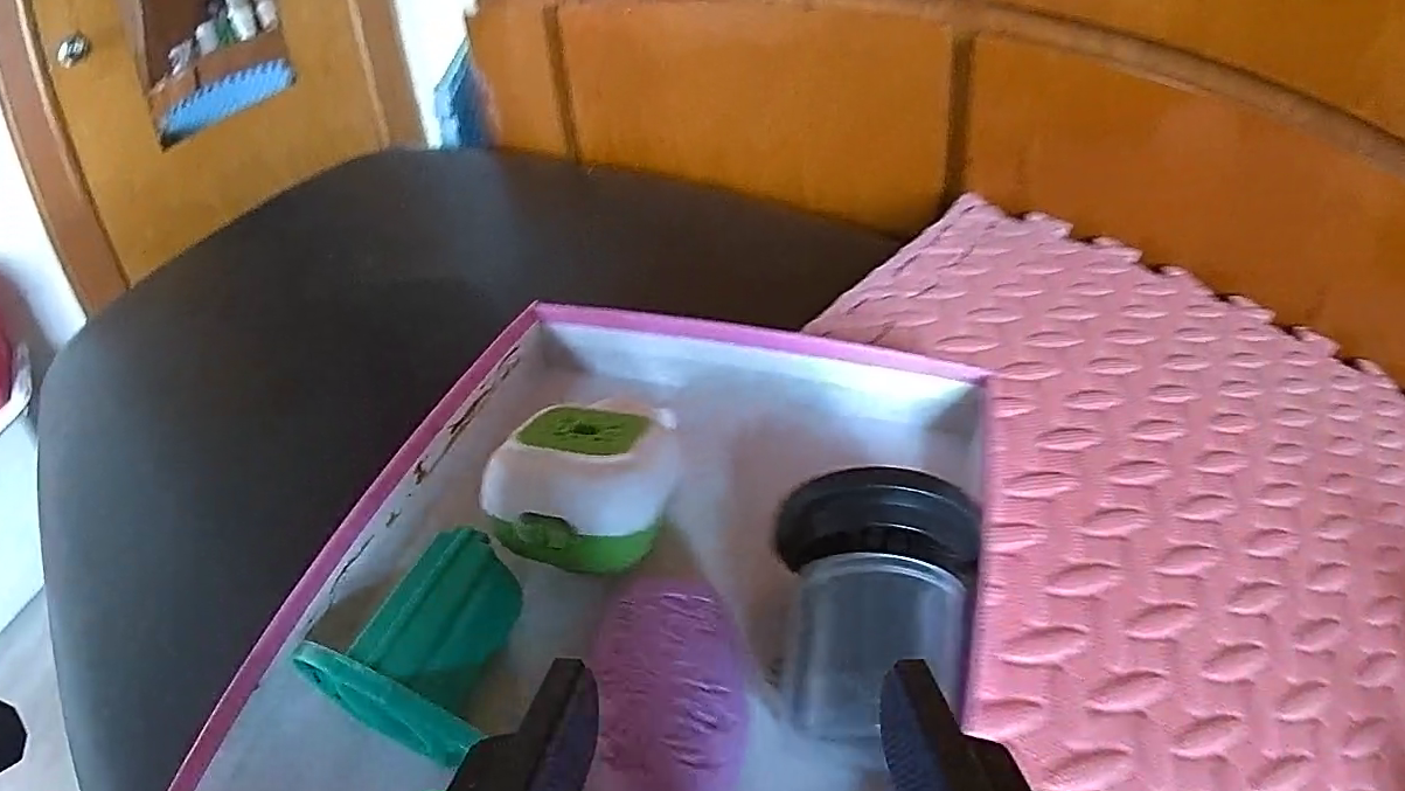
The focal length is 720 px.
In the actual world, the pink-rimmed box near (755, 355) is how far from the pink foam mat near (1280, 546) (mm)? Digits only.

222

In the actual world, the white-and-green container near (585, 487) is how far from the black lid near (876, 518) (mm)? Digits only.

76

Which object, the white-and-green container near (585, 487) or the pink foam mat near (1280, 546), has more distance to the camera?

pink foam mat

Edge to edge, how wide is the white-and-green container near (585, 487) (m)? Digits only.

0.055

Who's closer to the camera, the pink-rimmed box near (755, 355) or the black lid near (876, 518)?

black lid

